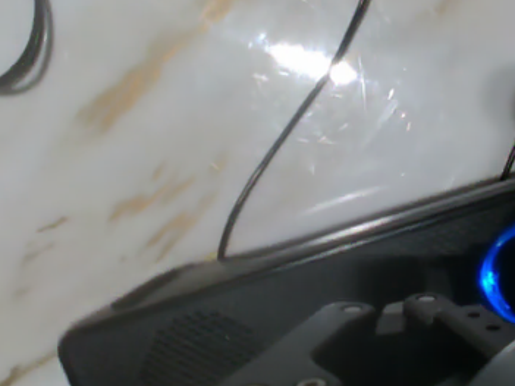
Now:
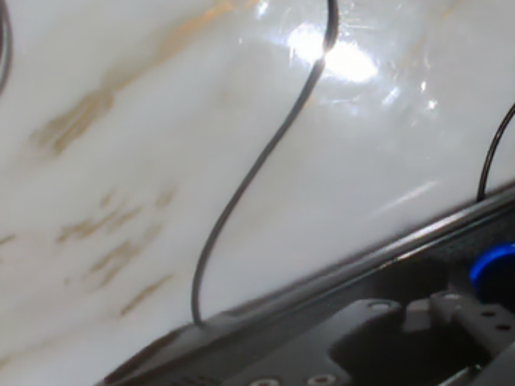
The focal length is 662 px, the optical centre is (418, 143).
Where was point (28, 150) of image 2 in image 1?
[76, 130]
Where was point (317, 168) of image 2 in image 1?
[364, 123]
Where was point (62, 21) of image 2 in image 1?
out of view
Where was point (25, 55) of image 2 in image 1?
[67, 35]
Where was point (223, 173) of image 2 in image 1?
[272, 137]
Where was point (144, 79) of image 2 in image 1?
[188, 51]
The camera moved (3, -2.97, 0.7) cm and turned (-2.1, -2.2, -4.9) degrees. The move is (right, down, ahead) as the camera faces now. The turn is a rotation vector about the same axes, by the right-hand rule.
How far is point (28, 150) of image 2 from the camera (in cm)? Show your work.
In image 1: (76, 130)
Lens distortion: small
With the camera's turn undone = (76, 130) rotated by (2.1, 2.2, 4.9) degrees = (110, 79)
Disparity in x = 110 - 28 = 82 px
Pixels from centre = 110 - 418 = -308 px
Depth = (focal length × move right - pixels from centre × move ahead) / disparity = (662 × 3 - (-308) × 0.7) / 82 = (1986 - (-215.6)) / 82 = 2201.6 / 82 = 26.8 cm
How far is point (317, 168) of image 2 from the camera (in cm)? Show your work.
In image 1: (364, 123)
Lens distortion: small
With the camera's turn undone = (364, 123) rotated by (2.1, 2.2, 4.9) degrees = (392, 95)
Disparity in x = 392 - 317 = 75 px
Pixels from centre = 392 - 418 = -26 px
Depth = (focal length × move right - pixels from centre × move ahead) / disparity = (662 × 3 - (-26) × 0.7) / 75 = (1986 - (-18.2)) / 75 = 2004.2 / 75 = 26.7 cm
